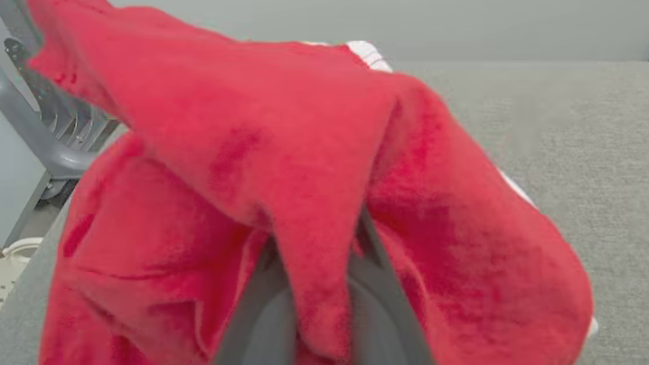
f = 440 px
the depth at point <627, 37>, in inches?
Maybe 25.1 inches.
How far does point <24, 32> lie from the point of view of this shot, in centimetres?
67.3 centimetres.
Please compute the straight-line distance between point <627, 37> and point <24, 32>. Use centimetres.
Roughly 91.7 centimetres.
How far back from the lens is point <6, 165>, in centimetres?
I'd say 64.5 centimetres.
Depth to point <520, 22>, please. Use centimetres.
Depth: 63.2 centimetres.
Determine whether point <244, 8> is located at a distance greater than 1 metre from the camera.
Nope.
